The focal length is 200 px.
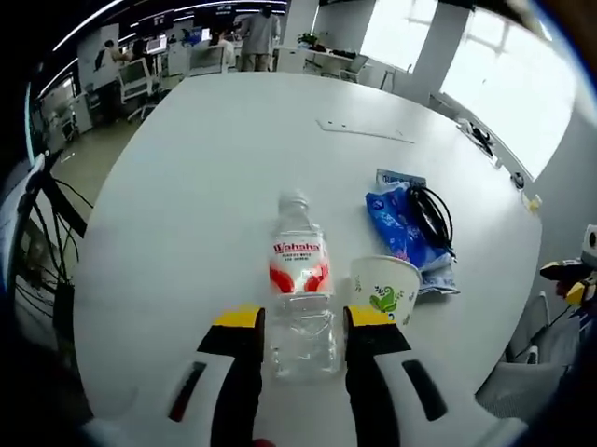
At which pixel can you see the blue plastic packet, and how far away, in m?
[403,228], 0.231 m

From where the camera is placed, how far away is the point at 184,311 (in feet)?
0.49

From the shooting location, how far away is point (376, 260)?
156 millimetres

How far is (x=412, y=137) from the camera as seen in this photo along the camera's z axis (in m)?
0.50

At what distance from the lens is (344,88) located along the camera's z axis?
700 millimetres

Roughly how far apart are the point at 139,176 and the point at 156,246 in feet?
0.50

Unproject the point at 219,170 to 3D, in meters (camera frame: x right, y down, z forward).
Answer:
(-0.125, -0.076, 0.266)

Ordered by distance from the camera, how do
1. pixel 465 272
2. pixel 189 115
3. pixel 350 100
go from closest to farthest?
pixel 465 272, pixel 189 115, pixel 350 100

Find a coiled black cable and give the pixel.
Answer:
(434,215)

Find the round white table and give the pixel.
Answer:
[215,167]

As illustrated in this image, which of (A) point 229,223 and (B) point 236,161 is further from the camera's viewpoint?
(B) point 236,161

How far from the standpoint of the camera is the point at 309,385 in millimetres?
133

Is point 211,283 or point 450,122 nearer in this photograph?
point 211,283

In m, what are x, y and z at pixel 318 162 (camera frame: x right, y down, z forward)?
(0.024, -0.099, 0.316)

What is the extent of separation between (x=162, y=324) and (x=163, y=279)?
49 millimetres

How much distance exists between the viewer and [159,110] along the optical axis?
37.9 cm

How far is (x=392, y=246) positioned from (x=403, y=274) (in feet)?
0.24

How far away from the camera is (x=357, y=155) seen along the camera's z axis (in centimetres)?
35.4

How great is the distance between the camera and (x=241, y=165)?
281 mm

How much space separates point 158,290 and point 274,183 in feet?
0.66
